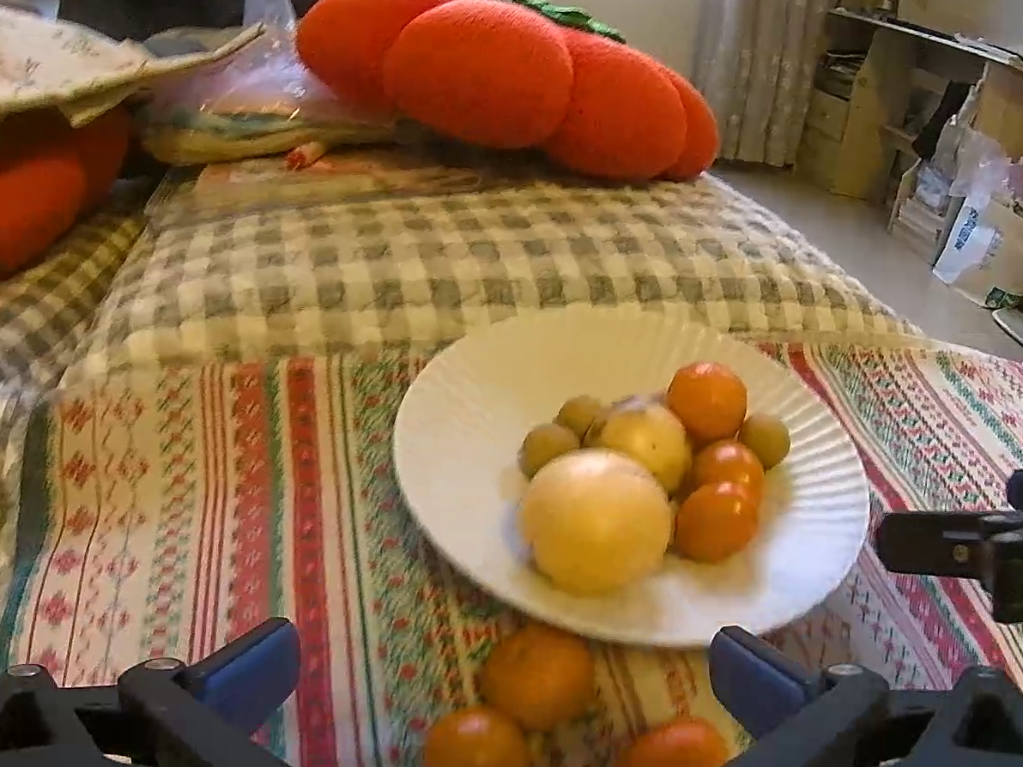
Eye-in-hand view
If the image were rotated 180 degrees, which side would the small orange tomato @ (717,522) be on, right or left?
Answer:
left
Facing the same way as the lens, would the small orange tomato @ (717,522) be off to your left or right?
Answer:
right
